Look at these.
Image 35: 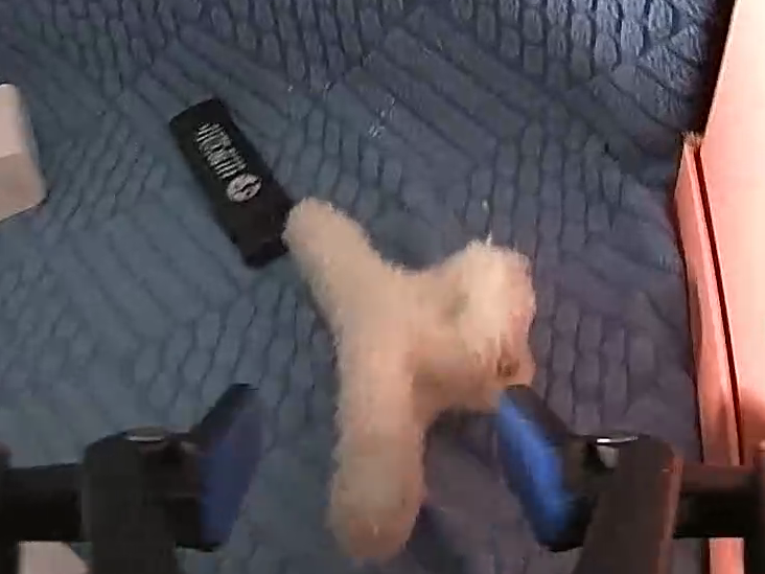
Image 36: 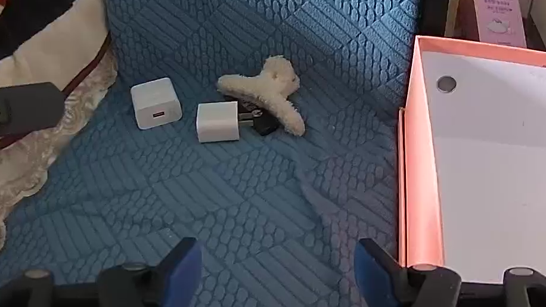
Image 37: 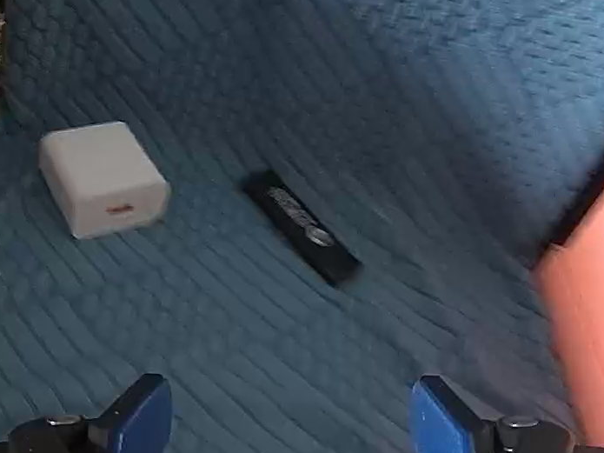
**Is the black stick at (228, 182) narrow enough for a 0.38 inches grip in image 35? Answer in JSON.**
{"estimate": false}

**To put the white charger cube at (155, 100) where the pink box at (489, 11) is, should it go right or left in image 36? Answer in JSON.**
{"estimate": "right"}

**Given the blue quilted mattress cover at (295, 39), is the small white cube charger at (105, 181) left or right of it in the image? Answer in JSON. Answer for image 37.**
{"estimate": "left"}

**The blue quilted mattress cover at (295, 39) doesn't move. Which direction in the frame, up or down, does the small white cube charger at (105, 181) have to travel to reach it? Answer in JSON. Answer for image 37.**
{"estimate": "up"}

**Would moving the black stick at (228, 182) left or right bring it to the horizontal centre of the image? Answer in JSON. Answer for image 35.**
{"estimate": "right"}

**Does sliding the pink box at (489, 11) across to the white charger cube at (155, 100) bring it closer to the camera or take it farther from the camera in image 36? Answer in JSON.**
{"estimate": "closer"}

